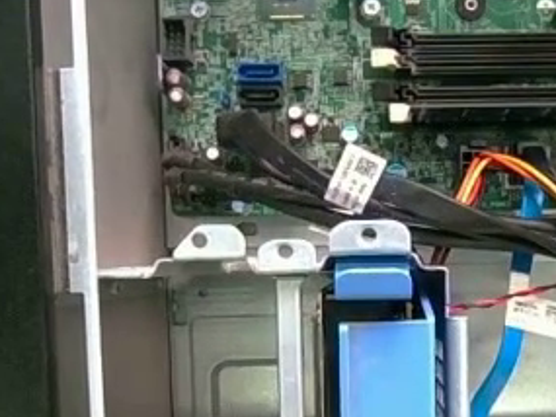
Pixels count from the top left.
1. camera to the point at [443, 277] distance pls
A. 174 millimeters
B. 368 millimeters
A
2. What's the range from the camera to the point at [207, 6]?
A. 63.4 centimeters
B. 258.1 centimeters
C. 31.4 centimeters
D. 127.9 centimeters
C
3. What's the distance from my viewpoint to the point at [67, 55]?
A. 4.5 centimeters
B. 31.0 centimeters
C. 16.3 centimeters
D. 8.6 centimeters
C
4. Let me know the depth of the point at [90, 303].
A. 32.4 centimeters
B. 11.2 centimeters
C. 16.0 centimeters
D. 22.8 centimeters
C
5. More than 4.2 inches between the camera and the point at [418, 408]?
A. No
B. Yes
B
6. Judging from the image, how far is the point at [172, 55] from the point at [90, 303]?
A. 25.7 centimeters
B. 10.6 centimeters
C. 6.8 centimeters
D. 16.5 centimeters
D
